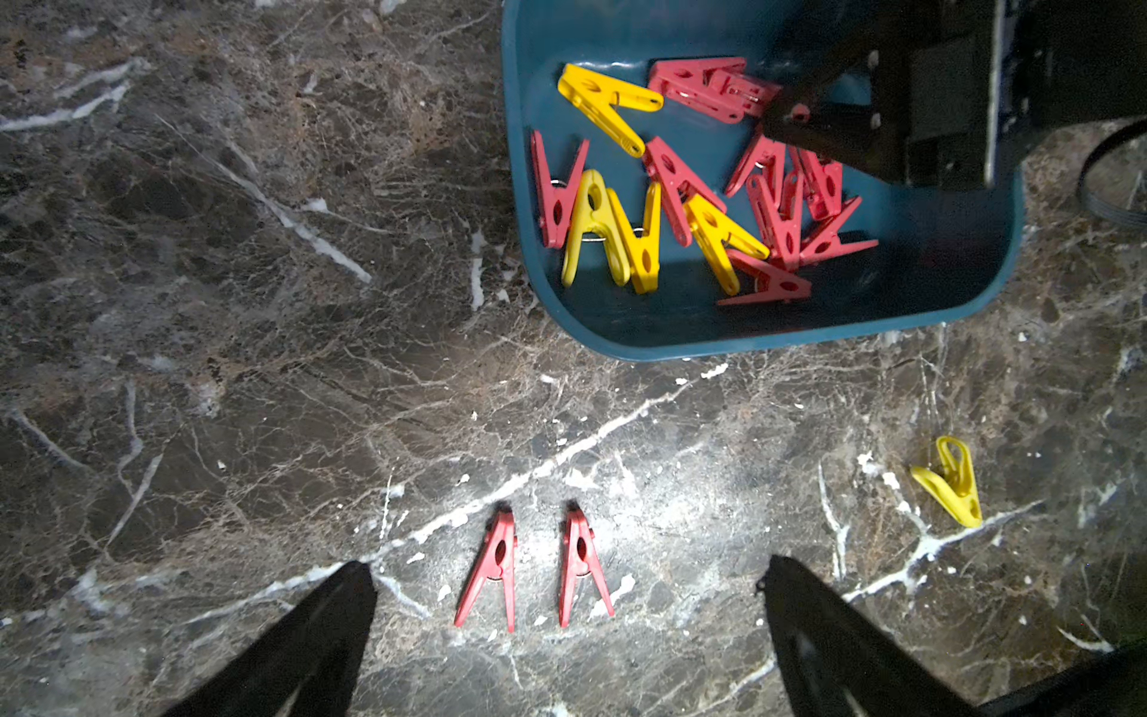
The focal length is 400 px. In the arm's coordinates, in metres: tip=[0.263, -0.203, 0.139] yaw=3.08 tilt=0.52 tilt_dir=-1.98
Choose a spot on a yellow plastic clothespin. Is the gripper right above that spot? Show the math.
Yellow plastic clothespin: at (587, 88)
Spot straight below the gripper: (519, 453)
Error right in the picture ≈ 0.036 m
Error up in the picture ≈ 0.181 m
Picture right, in the arm's axes = (cos(yaw), sin(yaw)) = (cos(3.08), sin(3.08)) = (-0.998, 0.062)
Picture up, in the arm's axes = (-sin(yaw), cos(yaw)) = (-0.062, -0.998)
Move = error right × picture right + error up × picture up = 0.036 × (-0.998, 0.062) + 0.181 × (-0.062, -0.998) = (-0.047, -0.178) m
Goal = tip + move = (0.263, -0.203) + (-0.047, -0.178) = (0.216, -0.381) m
Distance to move = √((-0.047)² + (-0.178)²) = 0.184 m
Lined up (within 0.02 m)? 0.184 ≥ 0.02, so no
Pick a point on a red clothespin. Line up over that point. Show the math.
Red clothespin: at (496, 563)
Spot straight below the gripper: (519, 453)
Error right in the picture ≈ -0.012 m
Error up in the picture ≈ -0.050 m
Picture right, in the arm's axes = (cos(yaw), sin(yaw)) = (cos(3.08), sin(3.08)) = (-0.998, 0.062)
Picture up, in the arm's axes = (-sin(yaw), cos(yaw)) = (-0.062, -0.998)
Move = error right × picture right + error up × picture up = -0.012 × (-0.998, 0.062) + (-0.050) × (-0.062, -0.998) = (0.015, 0.049) m
Goal = tip + move = (0.263, -0.203) + (0.015, 0.049) = (0.278, -0.154) m
Distance to move = √(0.015² + 0.049²) = 0.051 m
Lined up to begin with (within 0.02 m)? 0.051 ≥ 0.02, so no
